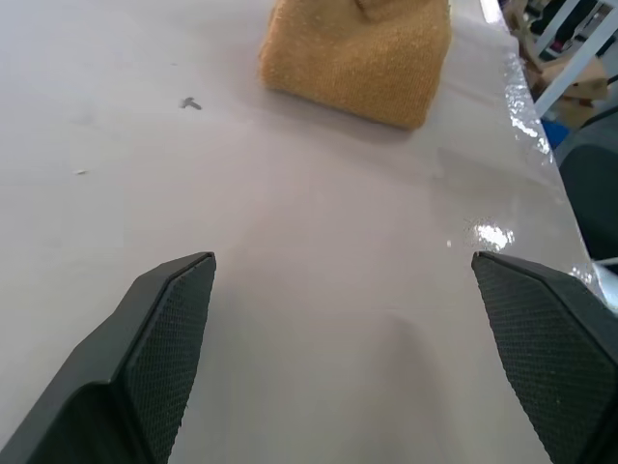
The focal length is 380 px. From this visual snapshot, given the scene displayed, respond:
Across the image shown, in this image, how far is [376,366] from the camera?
10.5 cm

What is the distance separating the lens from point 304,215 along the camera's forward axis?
0.433 feet

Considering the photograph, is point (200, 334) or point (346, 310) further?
point (346, 310)

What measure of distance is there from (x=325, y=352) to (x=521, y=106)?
0.703ft

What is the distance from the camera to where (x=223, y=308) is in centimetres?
10.2

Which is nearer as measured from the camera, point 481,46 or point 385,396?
point 385,396

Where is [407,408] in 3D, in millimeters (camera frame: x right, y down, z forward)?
(26, 47, 99)

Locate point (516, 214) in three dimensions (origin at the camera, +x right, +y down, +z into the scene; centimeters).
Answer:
(9.2, -0.8, 16.6)

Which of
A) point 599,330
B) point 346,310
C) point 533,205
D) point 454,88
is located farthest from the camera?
point 454,88

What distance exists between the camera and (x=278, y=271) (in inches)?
4.50

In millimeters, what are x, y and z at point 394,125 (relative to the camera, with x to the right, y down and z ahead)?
(41, -51, 179)

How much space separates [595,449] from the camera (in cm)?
6.0

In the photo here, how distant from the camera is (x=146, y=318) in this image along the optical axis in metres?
0.07

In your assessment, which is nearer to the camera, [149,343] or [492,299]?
[149,343]

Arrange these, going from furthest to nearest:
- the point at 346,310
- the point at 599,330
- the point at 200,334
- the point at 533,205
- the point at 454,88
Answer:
the point at 454,88, the point at 533,205, the point at 346,310, the point at 200,334, the point at 599,330

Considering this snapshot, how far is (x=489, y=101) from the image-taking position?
22.7 centimetres

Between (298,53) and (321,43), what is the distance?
12 mm

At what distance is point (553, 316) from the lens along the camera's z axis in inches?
2.72

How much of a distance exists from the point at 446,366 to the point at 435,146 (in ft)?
0.36

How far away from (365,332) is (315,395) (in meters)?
0.02

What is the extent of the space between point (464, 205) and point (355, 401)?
0.327 feet

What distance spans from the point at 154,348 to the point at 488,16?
38.3 centimetres

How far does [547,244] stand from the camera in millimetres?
160
